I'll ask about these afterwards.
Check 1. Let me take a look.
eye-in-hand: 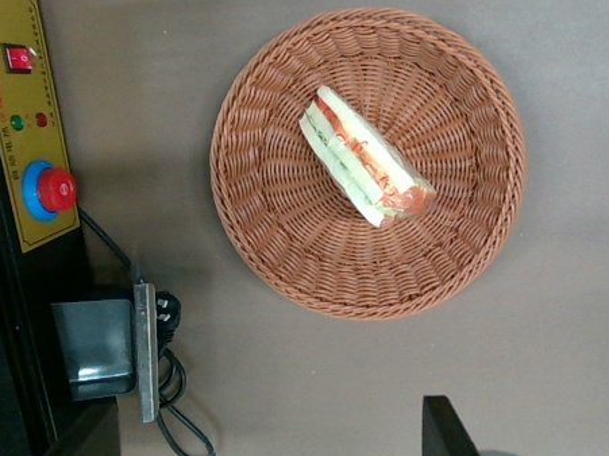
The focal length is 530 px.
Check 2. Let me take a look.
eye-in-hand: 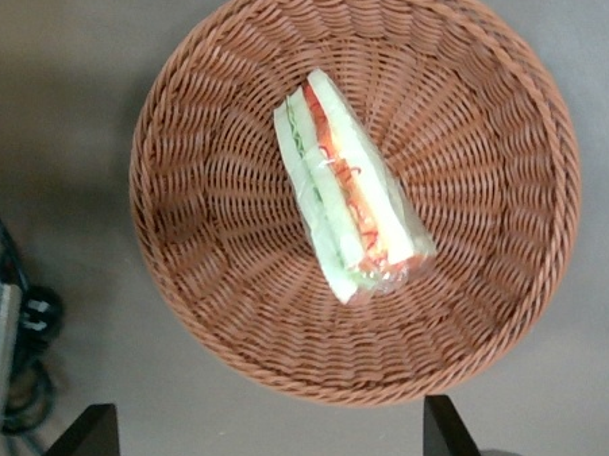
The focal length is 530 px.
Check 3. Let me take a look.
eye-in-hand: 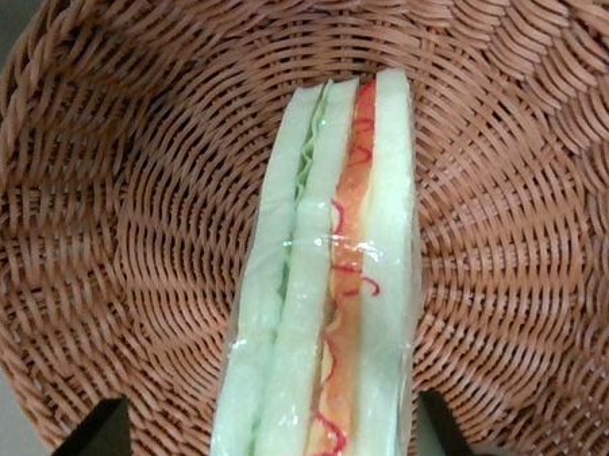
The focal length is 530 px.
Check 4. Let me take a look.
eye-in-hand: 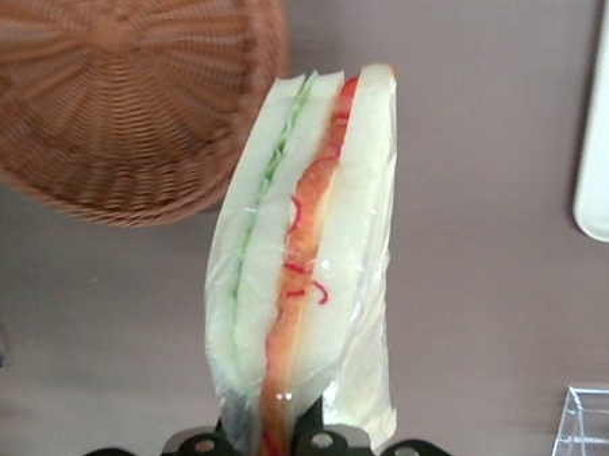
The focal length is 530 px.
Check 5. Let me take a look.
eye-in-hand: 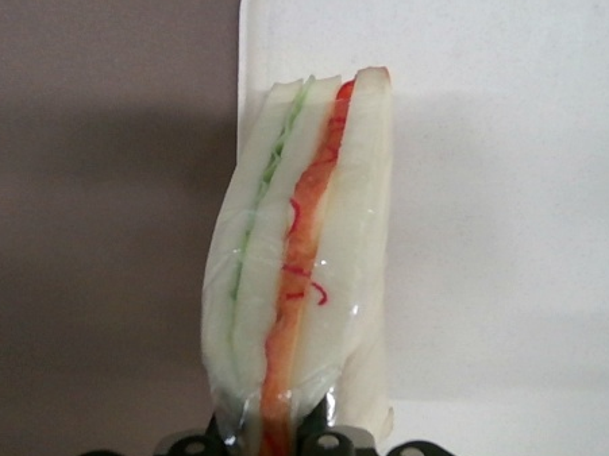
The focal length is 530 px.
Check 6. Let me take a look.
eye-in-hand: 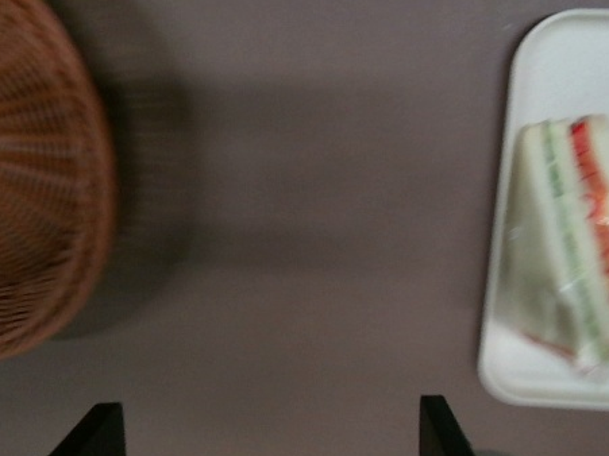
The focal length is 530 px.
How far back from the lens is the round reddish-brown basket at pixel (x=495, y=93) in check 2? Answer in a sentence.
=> The range from the camera to the round reddish-brown basket at pixel (x=495, y=93) in check 2 is 32.8 cm.
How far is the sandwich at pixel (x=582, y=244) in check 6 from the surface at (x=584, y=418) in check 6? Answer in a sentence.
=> A string stretched from the sandwich at pixel (x=582, y=244) in check 6 to the surface at (x=584, y=418) in check 6 would measure 16.8 cm.
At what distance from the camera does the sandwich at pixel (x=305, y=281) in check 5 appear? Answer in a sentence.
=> From where the picture was taken, the sandwich at pixel (x=305, y=281) in check 5 is about 13.7 cm away.
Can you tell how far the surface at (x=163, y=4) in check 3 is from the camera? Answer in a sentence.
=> The estimated depth of the surface at (x=163, y=4) in check 3 from the camera is 19.8 cm.
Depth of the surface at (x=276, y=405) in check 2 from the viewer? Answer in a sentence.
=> Seen from the camera, the surface at (x=276, y=405) in check 2 lies at a depth of 45.4 cm.
